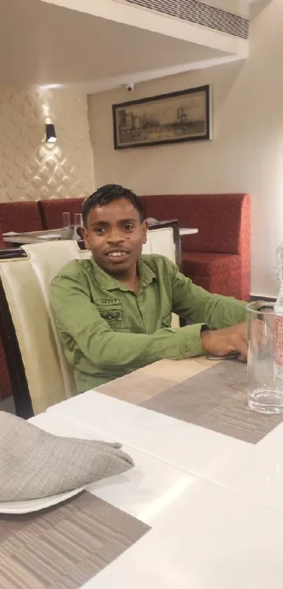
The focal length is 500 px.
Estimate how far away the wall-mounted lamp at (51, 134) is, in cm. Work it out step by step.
Edge pixels: (50, 123), (51, 144)
Physical size ≈ 22.4 cm
Size in pixels = sqrt((51 - 50)^2 + (144 - 123)^2) = 21 px
Depth = focal length * physical size / size in pixels = 500 * 22.4 / 21 = 533.3 cm
